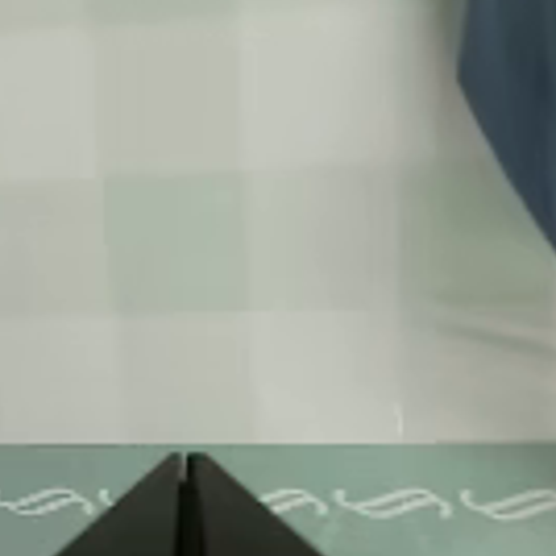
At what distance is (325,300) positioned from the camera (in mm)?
278

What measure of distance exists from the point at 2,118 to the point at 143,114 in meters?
0.04

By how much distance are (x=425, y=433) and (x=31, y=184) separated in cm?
13.8

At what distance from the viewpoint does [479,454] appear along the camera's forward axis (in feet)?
0.93

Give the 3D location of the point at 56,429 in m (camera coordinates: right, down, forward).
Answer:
(-0.070, 0.048, 0.295)

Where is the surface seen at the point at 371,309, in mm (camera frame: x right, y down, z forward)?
(27, 9, 278)

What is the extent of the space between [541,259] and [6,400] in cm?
16.6

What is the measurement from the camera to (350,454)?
0.946ft

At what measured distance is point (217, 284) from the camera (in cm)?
28.0

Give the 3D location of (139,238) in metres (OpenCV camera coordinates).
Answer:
(-0.041, -0.012, 0.278)

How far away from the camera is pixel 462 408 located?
28.2 centimetres

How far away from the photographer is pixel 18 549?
305 millimetres

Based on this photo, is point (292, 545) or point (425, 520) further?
point (425, 520)

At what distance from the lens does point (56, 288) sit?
281mm

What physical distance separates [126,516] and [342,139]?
0.15 meters

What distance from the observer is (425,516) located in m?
0.29

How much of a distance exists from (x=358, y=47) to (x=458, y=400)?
104mm

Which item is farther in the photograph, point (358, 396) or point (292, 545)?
point (358, 396)

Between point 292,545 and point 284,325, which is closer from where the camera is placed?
point 292,545

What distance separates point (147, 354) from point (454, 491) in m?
0.10

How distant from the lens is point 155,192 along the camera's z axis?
276 millimetres
